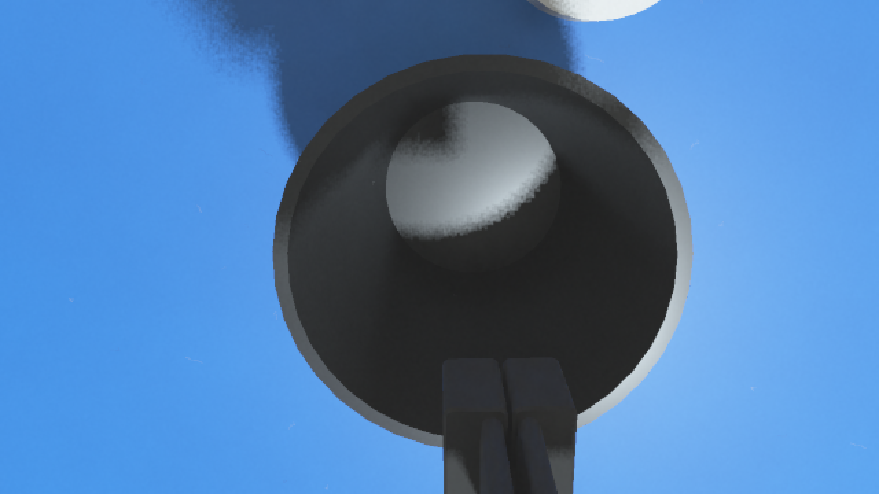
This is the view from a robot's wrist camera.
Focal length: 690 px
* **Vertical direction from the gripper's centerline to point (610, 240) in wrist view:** up
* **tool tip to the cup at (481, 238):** 10 centimeters
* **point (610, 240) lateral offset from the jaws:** right: 3 centimeters
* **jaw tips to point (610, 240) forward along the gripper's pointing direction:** 6 centimeters
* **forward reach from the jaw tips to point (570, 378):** 4 centimeters
